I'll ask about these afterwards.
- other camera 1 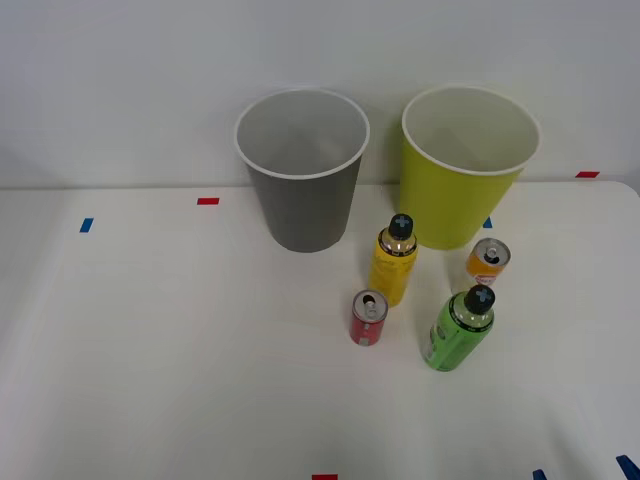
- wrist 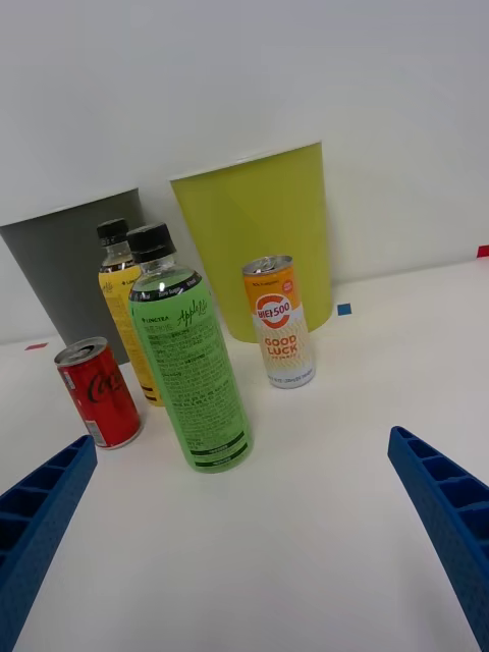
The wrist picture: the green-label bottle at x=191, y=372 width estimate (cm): 5.9
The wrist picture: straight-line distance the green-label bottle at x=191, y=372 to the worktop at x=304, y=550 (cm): 14.3
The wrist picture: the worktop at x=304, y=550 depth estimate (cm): 26.0
